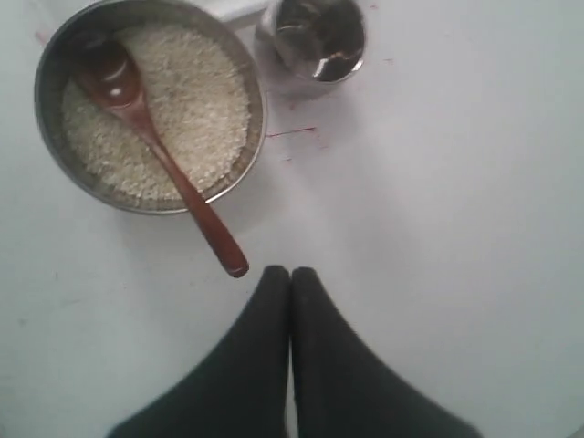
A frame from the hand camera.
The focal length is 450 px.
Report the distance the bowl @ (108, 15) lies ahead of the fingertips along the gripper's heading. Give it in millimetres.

about 198 millimetres

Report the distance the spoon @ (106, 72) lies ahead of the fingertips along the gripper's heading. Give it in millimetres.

about 196 millimetres

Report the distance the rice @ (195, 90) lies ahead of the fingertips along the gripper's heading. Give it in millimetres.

about 216 millimetres

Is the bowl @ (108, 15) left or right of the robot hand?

left

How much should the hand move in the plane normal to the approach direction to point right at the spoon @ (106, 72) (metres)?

0.114 metres left; 0.046 metres up

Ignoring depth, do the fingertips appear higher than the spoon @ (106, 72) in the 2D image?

no

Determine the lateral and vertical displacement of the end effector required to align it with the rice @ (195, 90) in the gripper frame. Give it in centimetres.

6.3 centimetres left; 3.3 centimetres up

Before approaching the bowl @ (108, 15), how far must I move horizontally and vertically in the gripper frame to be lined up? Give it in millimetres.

109 millimetres left; 79 millimetres up

